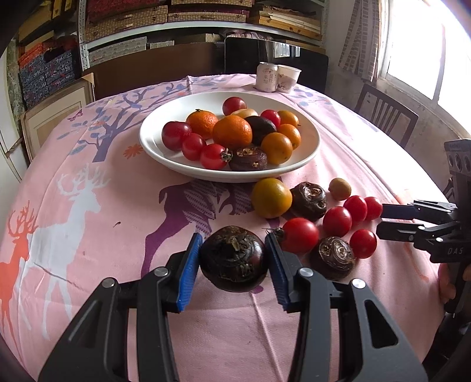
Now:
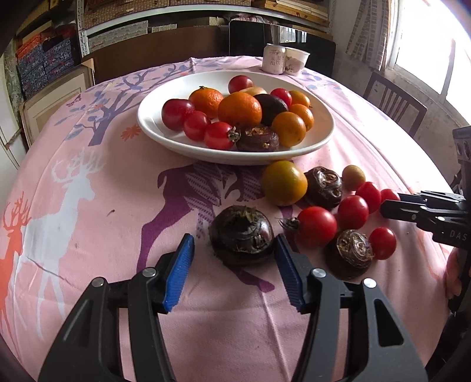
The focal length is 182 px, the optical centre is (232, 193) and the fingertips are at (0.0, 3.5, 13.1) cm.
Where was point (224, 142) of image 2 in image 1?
[218, 163]
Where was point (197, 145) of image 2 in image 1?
[193, 165]
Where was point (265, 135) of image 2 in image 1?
[254, 155]
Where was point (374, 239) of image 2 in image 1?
[355, 241]
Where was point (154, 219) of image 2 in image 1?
[157, 231]
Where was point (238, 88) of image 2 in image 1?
[231, 110]
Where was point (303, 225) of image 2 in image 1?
[287, 235]
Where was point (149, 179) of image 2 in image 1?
[151, 195]
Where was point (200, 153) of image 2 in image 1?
[196, 172]
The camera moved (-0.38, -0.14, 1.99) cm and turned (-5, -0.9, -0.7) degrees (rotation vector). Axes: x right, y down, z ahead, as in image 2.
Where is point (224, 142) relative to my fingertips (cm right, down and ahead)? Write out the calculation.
In image 1: (218, 163)
Lens distortion: small
With the camera's turn undone = (218, 163) rotated by (5, 0.9, 0.7) degrees = (221, 146)
Shift in y = 146 - 142 = 4 px, too small to triangulate
Estimated depth ≈ 15.7 cm
Right of the camera = (x - centre x) × depth / focal length = (224 - 232) × 15.7 / 182 = -0.7 cm
Down from the camera = (y - centre y) × depth / focal length = (142 - 193) × 15.7 / 182 = -4.4 cm
Offset = (right, down, depth) - fingertips = (-0.7, -4.4, 15.7) - (0.0, 3.5, 13.1) = (-0.7, -7.9, 2.6) cm
Between the fingers? no
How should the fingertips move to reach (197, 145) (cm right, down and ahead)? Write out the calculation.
In image 1: (193, 165)
Lens distortion: small
With the camera's turn undone = (193, 165) rotated by (5, 0.9, 0.7) degrees = (196, 148)
Shift in y = 148 - 145 = 3 px, too small to triangulate
Estimated depth ≈ 17.6 cm
Right of the camera ≈ -3.6 cm
Down from the camera ≈ -4.9 cm
Offset = (right, down, depth) - fingertips = (-3.6, -4.9, 17.6) - (0.0, 3.5, 13.1) = (-3.6, -8.4, 4.5) cm
Between the fingers? no
